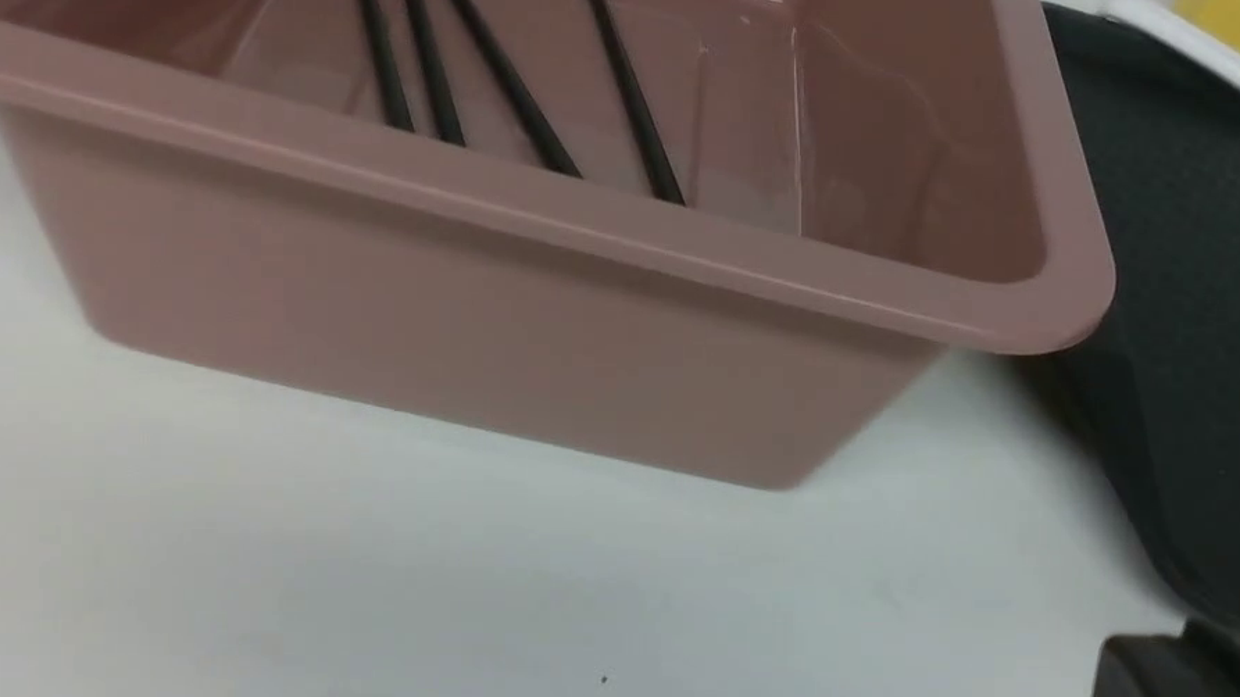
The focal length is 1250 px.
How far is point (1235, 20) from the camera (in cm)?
56.1
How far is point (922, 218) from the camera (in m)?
0.308
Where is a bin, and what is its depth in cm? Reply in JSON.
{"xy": [628, 242], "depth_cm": 20.5}
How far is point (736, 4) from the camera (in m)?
0.480
